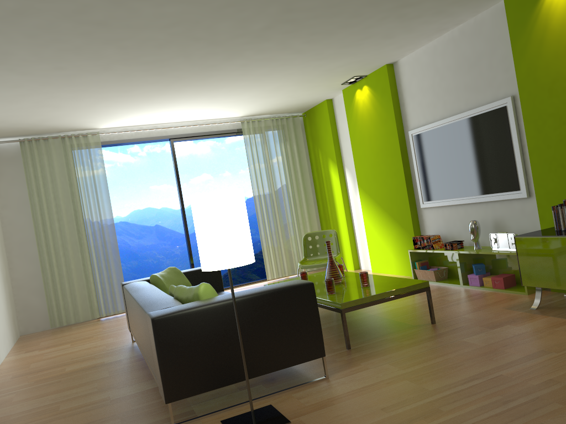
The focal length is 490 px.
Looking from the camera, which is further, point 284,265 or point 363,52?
point 284,265

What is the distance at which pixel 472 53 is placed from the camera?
4.84 meters

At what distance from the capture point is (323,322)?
15.0 ft

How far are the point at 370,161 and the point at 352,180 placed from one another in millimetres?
748

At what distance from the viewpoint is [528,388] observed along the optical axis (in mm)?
2478

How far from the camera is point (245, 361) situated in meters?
2.60

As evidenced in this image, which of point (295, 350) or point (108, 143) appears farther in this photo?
point (108, 143)

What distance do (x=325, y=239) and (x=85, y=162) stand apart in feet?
11.5

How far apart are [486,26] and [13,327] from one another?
20.9 ft

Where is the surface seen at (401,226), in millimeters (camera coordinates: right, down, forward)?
(1489, 178, 6184)

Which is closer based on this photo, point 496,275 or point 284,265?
point 496,275

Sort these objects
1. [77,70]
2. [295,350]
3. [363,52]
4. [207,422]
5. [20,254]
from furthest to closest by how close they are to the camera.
[20,254]
[363,52]
[77,70]
[295,350]
[207,422]

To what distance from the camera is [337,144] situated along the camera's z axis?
24.5 feet

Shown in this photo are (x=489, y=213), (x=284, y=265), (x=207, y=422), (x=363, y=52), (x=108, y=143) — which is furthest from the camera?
(x=284, y=265)

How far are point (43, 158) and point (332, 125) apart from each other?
13.5 feet

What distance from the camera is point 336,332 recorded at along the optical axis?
4123 mm

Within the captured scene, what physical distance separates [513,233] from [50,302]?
5742 millimetres

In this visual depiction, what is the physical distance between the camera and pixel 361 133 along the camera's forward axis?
6694mm

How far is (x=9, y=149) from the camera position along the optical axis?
21.6 ft

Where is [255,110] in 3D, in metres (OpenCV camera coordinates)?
(-0.41, -1.53, 7.40)

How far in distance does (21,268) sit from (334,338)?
4.72m

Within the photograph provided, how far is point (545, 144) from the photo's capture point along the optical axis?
413cm

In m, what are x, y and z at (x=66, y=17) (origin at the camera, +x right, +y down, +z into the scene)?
(-1.48, -1.33, 3.35)
